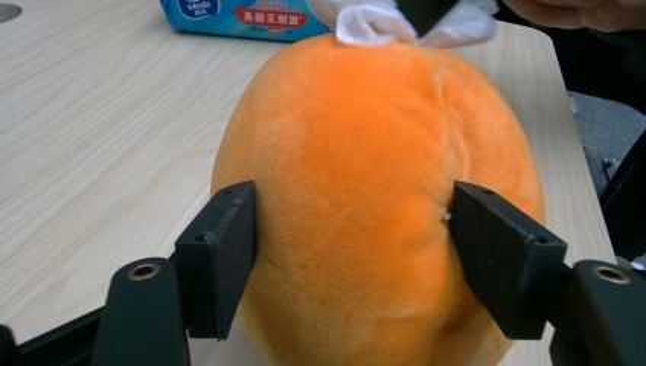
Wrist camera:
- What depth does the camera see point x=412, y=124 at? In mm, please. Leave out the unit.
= 91
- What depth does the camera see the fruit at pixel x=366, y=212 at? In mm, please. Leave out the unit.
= 84
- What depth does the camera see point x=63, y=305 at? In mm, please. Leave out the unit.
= 142
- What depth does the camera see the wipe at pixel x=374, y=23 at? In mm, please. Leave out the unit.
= 107
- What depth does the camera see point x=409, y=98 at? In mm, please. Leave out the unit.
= 93
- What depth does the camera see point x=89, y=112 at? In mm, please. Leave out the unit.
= 224
